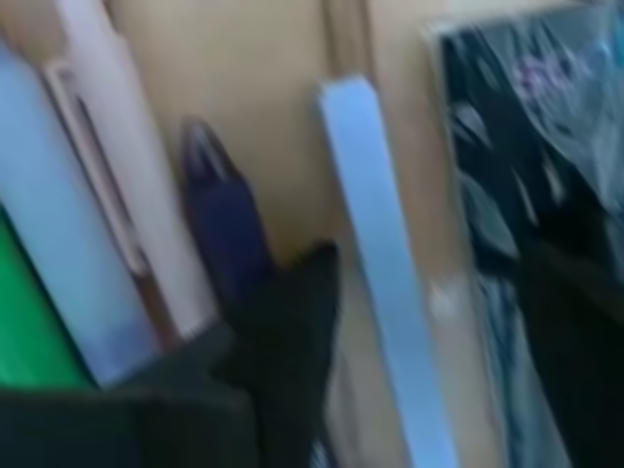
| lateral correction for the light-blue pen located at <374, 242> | left |
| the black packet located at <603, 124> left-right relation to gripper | right |
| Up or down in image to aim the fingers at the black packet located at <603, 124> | up |
